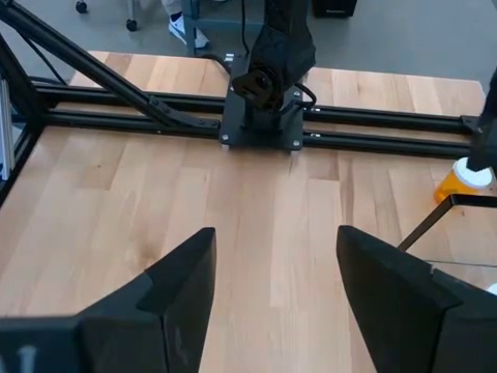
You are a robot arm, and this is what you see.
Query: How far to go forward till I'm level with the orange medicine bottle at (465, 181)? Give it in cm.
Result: 29.9cm.
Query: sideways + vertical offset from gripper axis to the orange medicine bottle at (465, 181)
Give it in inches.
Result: 10.5in right / 3.6in down.
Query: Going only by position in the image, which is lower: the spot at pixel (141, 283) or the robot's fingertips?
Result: The spot at pixel (141, 283).
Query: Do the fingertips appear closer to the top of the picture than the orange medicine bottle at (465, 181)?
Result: No.
